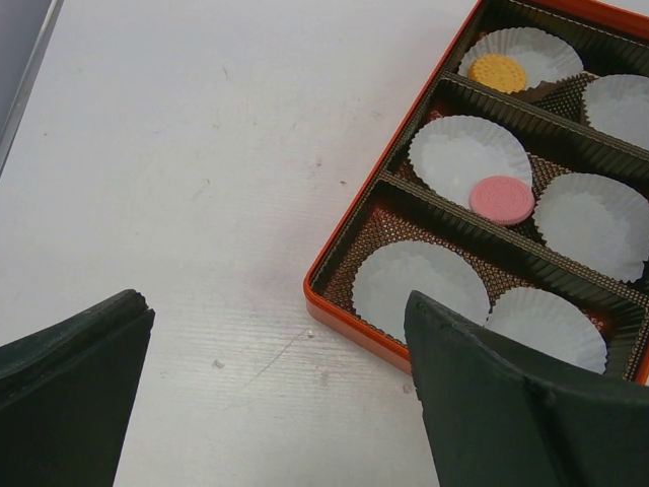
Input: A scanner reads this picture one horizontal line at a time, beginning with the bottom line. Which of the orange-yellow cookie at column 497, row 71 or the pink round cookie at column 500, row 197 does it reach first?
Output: the pink round cookie
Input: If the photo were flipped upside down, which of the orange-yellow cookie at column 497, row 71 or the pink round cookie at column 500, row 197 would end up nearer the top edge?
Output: the pink round cookie
